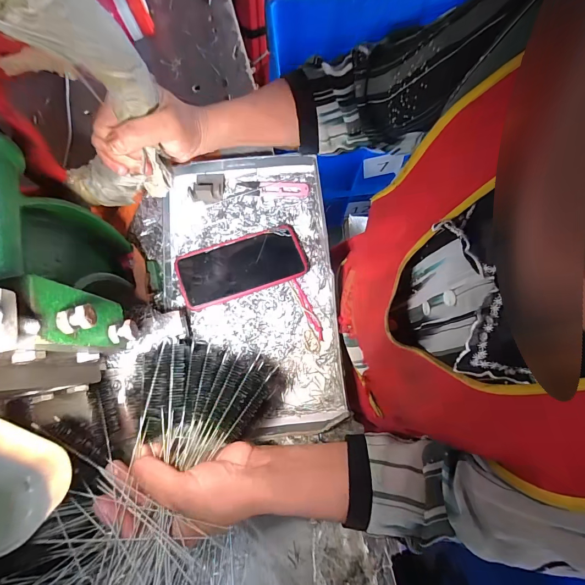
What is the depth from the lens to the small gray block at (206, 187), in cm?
46.4
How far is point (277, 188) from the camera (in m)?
0.48
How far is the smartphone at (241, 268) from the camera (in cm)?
43.5
